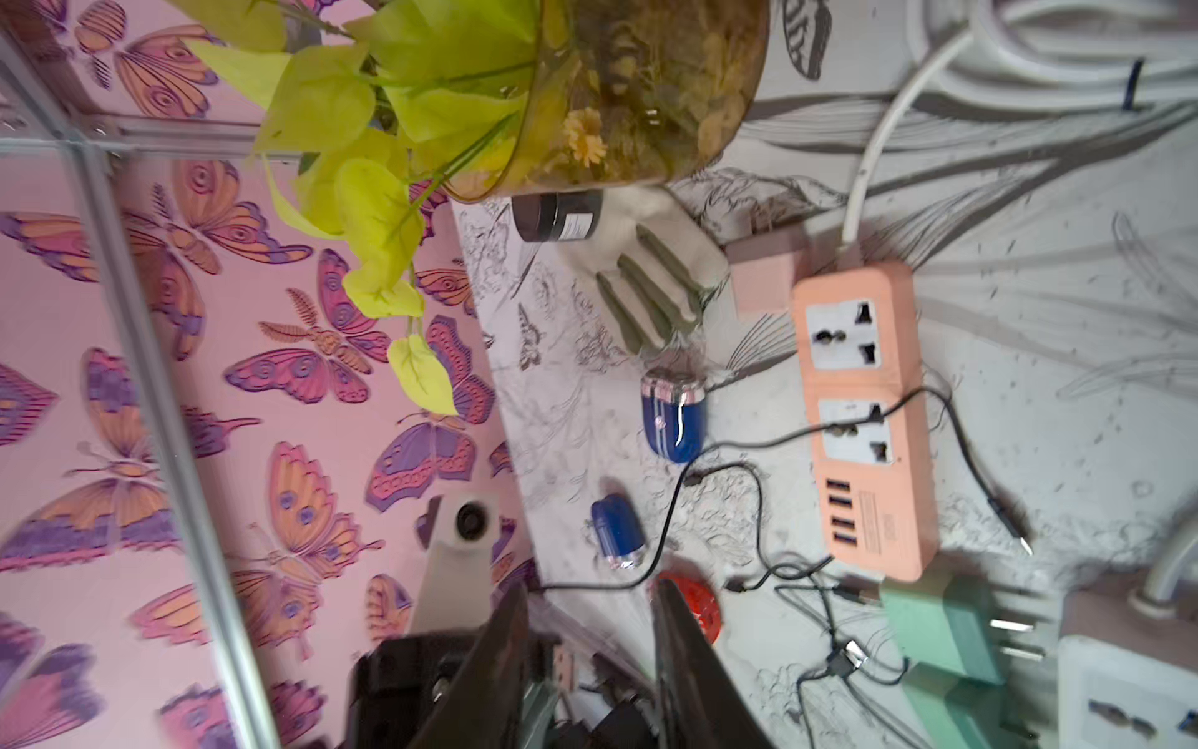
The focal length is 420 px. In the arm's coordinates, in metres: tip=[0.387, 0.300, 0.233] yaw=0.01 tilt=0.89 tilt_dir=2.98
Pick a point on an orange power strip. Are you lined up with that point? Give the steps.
Orange power strip: pixel (855, 416)
Where the gripper would land if lowered straight down: (891, 393)
Offset right in the picture ≈ -0.013 m
Offset up in the picture ≈ -0.017 m
Picture right, in the arm's axes = (cos(yaw), sin(yaw)) = (cos(0.01), sin(0.01)) = (1.000, 0.010)
Picture up, in the arm's axes = (-sin(yaw), cos(yaw)) = (-0.010, 1.000)
Move = offset right * picture right + offset up * picture up = -0.013 * (1.000, 0.010) + (-0.017) * (-0.010, 1.000) = (-0.013, -0.017) m
New position = tip + move = (0.387, 0.300) + (-0.013, -0.017) = (0.374, 0.283) m
Length of the move = sqrt((-0.013)^2 + (-0.017)^2) = 0.021 m
Lined up (within 0.02 m)? 0.021 >= 0.02, so no
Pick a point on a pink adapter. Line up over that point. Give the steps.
Pink adapter: pixel (764, 279)
Where the gripper would land if lowered straight down: (891, 393)
Offset right in the picture ≈ -0.076 m
Offset up in the picture ≈ 0.044 m
Picture right, in the arm's axes = (cos(yaw), sin(yaw)) = (cos(0.01), sin(0.01)) = (1.000, 0.010)
Picture up, in the arm's axes = (-sin(yaw), cos(yaw)) = (-0.010, 1.000)
Move = offset right * picture right + offset up * picture up = -0.076 * (1.000, 0.010) + 0.044 * (-0.010, 1.000) = (-0.076, 0.043) m
New position = tip + move = (0.387, 0.300) + (-0.076, 0.043) = (0.311, 0.343) m
Length of the move = sqrt((-0.076)^2 + 0.043^2) = 0.087 m
Already lined up (within 0.02 m)? 0.087 >= 0.02, so no
